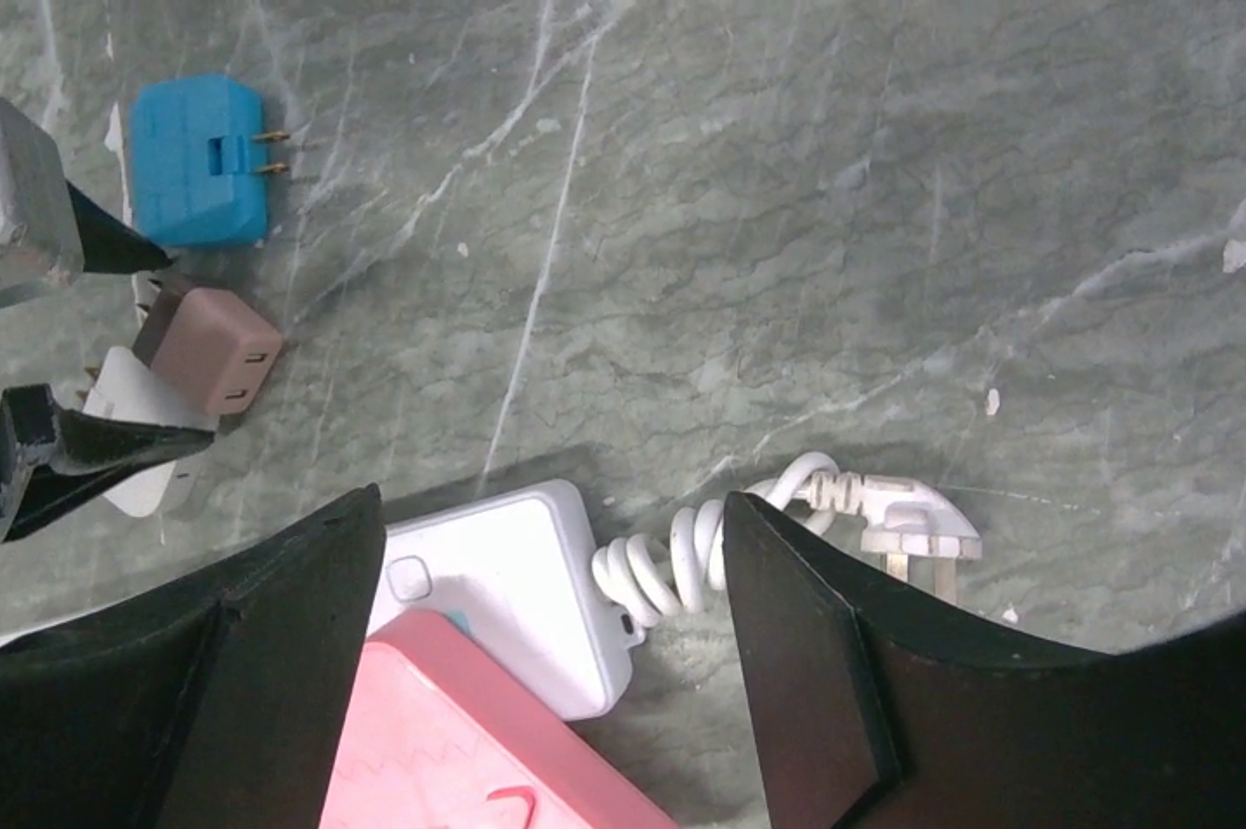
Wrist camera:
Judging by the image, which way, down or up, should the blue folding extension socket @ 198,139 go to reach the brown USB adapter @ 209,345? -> down
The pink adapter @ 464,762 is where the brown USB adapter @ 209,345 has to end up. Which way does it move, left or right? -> right
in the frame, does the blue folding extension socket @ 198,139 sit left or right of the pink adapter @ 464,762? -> left
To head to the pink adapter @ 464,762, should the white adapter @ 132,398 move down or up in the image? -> down
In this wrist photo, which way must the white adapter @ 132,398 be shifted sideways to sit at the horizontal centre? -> right
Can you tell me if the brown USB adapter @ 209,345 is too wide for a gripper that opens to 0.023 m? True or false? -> true
